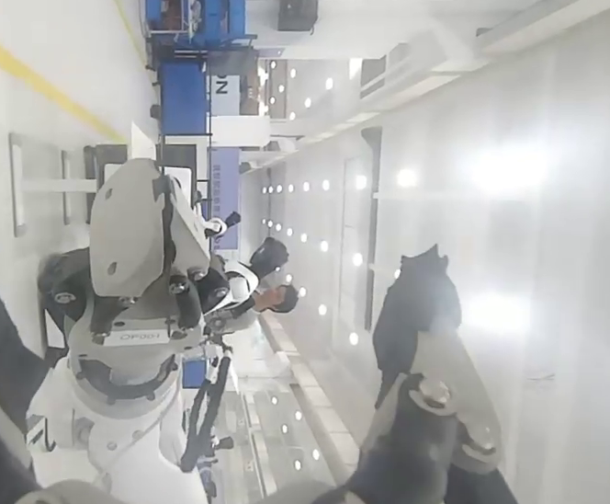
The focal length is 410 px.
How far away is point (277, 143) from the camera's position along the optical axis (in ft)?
22.806

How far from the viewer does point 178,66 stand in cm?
526.4

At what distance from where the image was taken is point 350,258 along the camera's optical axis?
23.422 ft

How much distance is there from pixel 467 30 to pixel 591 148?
1.930 m

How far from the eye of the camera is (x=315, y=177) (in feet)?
24.039

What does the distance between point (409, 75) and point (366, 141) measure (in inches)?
55.06

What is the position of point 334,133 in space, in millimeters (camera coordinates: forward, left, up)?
(7164, -392, 1982)

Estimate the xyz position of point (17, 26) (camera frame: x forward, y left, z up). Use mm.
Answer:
(1676, 1374, 1096)

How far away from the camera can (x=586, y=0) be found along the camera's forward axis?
415.8 cm

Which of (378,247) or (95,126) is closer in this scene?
(95,126)

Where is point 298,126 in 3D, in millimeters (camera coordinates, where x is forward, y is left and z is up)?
(6928, 199, 2083)

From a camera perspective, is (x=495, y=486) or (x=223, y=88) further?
(x=223, y=88)

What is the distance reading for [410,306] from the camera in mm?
111

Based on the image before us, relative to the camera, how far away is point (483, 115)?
522.3 cm

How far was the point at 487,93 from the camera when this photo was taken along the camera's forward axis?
520.6cm

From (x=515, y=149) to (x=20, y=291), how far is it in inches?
190.15

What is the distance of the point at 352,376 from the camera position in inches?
273.31

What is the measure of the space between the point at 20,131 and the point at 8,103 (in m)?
0.159

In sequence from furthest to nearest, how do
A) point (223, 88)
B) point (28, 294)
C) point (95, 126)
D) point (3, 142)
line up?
point (223, 88) > point (95, 126) > point (28, 294) > point (3, 142)

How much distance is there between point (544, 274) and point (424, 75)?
259.7cm

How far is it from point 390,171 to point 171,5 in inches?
147.81

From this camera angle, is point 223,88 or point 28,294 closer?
point 28,294

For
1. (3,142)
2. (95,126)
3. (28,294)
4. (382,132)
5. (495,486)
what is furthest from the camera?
(382,132)
